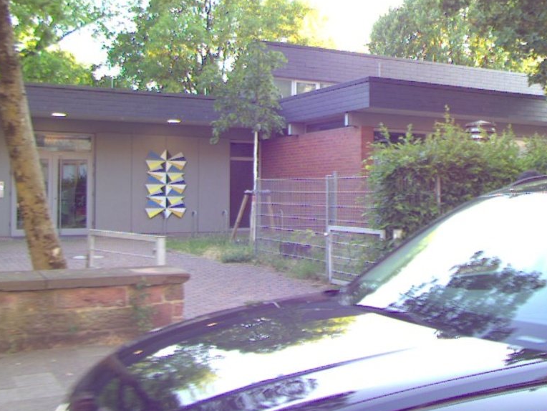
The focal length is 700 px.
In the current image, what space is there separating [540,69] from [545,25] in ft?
3.70

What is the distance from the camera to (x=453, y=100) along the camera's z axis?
17.2 m

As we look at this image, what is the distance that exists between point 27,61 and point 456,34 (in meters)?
35.8

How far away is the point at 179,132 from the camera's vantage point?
20.6 m

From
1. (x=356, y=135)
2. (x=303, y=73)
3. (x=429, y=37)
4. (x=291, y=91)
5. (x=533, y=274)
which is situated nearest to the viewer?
(x=533, y=274)

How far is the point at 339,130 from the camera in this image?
1753cm

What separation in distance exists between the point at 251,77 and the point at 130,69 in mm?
25638

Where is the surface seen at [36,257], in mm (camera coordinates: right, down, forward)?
(-2610, 546, 8035)

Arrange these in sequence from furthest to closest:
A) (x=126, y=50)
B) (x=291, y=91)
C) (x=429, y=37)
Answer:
(x=429, y=37) > (x=126, y=50) > (x=291, y=91)

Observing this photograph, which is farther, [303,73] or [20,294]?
[303,73]

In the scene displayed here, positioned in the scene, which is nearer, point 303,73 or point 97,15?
point 303,73

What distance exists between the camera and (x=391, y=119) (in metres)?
17.6

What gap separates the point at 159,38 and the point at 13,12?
90.1 ft

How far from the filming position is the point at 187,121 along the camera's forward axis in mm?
20894

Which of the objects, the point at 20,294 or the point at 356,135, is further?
the point at 356,135

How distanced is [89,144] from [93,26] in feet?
74.0

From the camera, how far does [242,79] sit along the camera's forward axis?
15308mm

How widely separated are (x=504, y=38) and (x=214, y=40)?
23753mm

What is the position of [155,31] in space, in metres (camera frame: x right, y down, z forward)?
(-6.29, -8.98, 38.02)

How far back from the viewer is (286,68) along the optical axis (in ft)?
73.9

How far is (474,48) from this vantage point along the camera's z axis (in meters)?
63.8

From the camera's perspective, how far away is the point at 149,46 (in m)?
35.5

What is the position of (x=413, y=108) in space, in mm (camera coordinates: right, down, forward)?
(3570, -2364, 17593)
